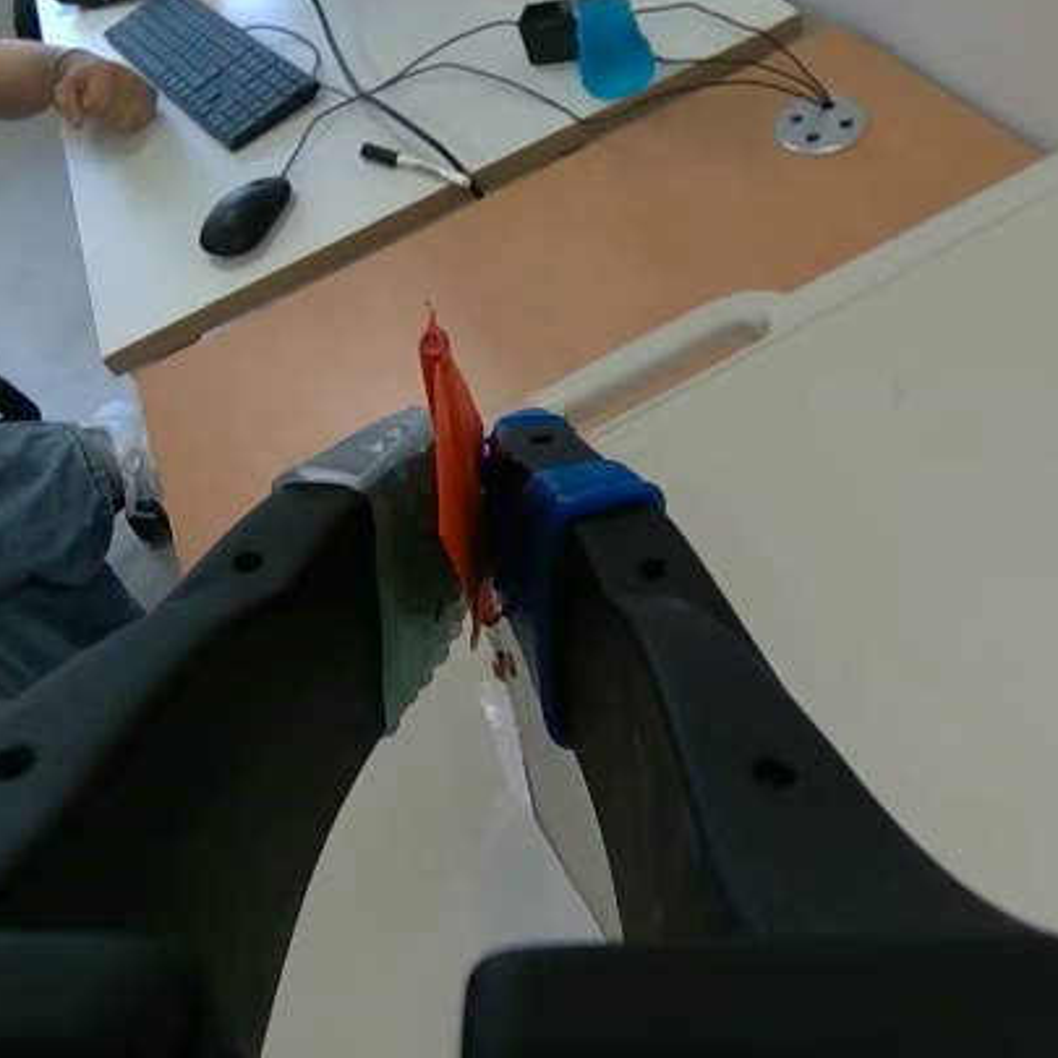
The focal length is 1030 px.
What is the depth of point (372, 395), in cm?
76.8
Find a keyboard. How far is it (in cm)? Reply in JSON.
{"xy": [231, 79], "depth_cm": 108.5}
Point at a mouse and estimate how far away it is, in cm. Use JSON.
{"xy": [241, 220], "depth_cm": 90.5}
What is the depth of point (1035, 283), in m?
0.411
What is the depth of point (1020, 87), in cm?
76.0
